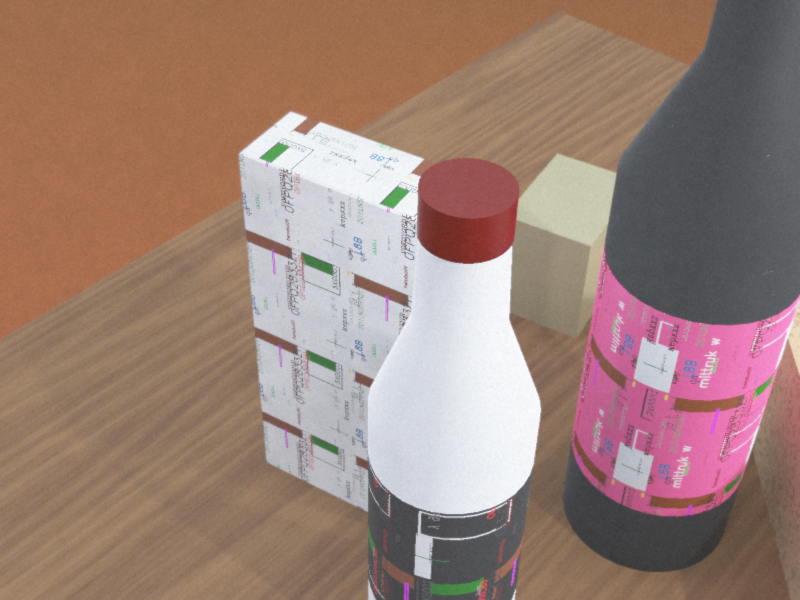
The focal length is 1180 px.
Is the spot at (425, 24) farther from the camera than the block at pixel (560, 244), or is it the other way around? Looks like the spot at (425, 24).
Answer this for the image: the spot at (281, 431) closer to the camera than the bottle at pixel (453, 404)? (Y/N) N
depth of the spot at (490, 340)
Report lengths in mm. Close to 373 millimeters.
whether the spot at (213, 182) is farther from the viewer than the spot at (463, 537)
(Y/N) Y
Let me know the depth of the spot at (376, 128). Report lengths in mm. About 785 millimeters from the camera.
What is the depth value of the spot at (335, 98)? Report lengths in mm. 2459 millimeters or so.
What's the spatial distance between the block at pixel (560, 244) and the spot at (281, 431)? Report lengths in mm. Just about 173 millimeters.
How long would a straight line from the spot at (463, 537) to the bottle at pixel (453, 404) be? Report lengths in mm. They're about 60 millimeters apart.
